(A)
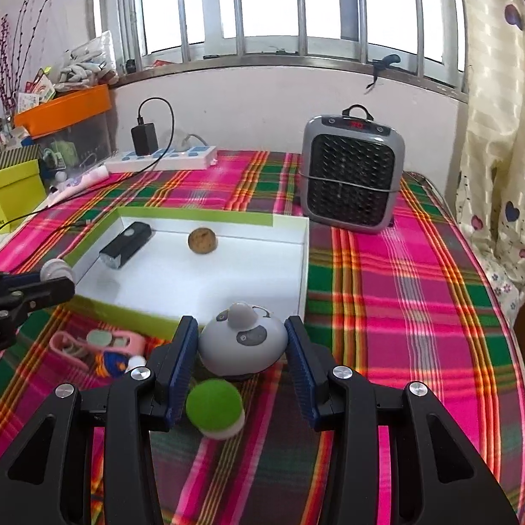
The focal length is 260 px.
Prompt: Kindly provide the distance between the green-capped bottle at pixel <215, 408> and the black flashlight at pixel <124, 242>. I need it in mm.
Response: They're about 210 mm apart.

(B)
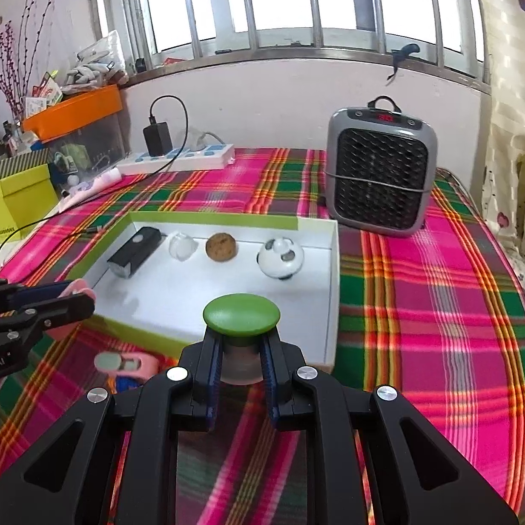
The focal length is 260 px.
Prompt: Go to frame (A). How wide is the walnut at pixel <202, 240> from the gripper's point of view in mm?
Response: Approximately 31 mm.

